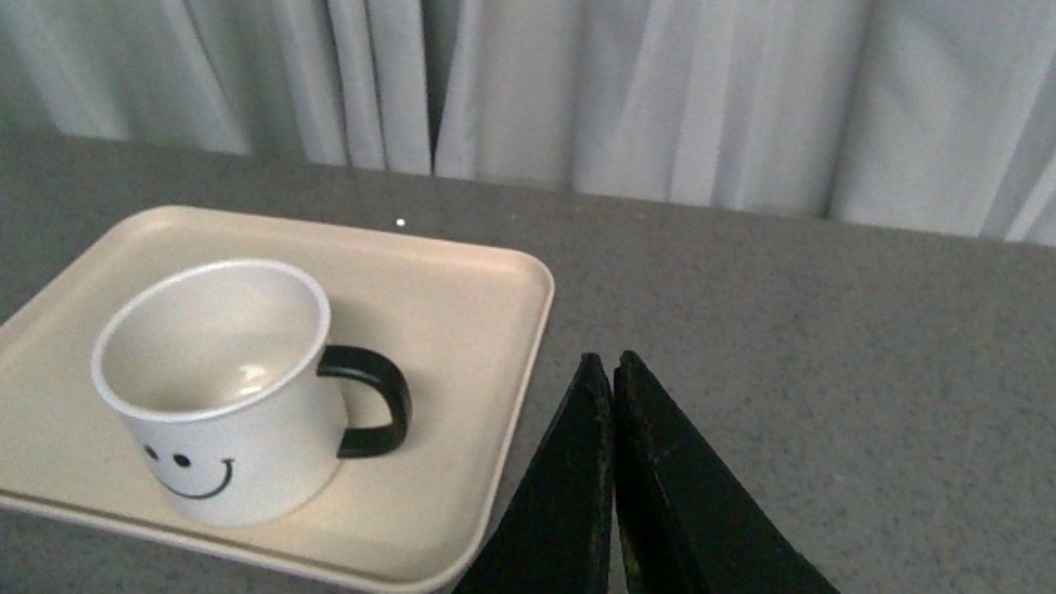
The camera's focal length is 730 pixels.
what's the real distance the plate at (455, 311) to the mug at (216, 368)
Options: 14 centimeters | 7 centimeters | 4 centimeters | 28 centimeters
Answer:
14 centimeters
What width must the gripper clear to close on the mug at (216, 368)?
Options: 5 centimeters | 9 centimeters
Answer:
9 centimeters
